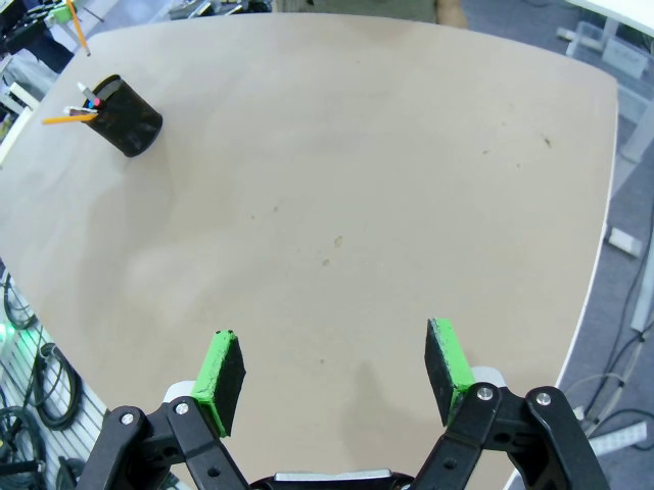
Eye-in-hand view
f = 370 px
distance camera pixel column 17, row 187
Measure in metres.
0.608
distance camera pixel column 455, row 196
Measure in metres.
0.318
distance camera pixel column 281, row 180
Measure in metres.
0.378
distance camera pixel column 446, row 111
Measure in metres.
0.349
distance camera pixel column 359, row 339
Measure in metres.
0.303
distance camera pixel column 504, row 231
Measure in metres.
0.295
